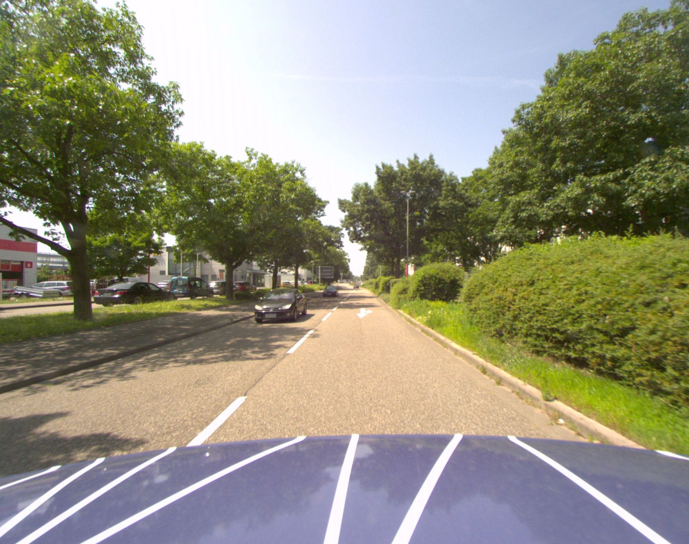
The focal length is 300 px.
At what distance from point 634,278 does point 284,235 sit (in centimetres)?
2486

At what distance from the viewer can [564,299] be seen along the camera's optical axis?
14.2 feet

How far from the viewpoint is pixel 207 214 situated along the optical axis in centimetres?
1964

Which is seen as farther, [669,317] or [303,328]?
[303,328]

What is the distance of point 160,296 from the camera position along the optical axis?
19.1 metres

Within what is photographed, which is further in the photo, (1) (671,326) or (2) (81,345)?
(2) (81,345)

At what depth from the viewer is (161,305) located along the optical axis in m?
17.2

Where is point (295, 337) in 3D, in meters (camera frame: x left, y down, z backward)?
(1.51, 2.06, -9.59)

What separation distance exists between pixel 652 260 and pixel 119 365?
9815 mm

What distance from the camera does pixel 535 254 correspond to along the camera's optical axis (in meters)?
6.61

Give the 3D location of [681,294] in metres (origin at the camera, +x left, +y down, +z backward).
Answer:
(-3.52, 0.23, -3.04)

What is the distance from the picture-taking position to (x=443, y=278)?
1486cm

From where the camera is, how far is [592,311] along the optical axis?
12.2 ft

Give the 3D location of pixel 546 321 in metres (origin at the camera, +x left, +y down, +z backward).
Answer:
(-3.06, 0.76, -4.48)

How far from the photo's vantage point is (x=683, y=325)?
273cm

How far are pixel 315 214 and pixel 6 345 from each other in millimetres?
28928

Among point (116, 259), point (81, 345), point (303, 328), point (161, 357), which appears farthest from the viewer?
point (116, 259)

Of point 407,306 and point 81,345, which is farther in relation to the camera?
point 407,306

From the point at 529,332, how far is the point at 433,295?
9.96 metres

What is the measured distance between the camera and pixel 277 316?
477 inches

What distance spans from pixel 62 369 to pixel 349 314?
11.5 meters

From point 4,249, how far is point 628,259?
152 feet

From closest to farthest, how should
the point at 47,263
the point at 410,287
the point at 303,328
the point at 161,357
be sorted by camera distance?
the point at 161,357 → the point at 303,328 → the point at 410,287 → the point at 47,263
